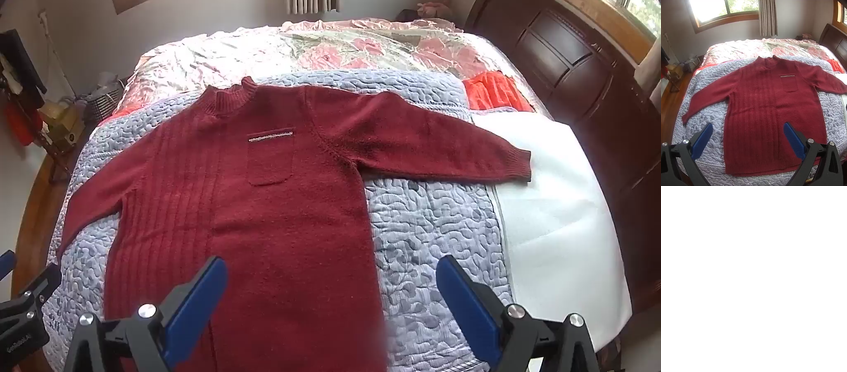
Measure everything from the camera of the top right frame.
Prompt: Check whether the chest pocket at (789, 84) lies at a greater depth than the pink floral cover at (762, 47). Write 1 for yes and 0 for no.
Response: 0

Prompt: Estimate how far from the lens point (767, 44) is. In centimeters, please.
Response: The depth is 111 cm.

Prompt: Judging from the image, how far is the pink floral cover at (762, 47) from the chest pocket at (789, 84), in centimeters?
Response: Looks like 87 cm.

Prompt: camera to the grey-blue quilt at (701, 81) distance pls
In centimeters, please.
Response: Looks like 50 cm.

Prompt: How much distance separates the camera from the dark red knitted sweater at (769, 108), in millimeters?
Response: I'd estimate 380 mm.

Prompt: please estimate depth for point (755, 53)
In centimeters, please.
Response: I'd estimate 102 cm.

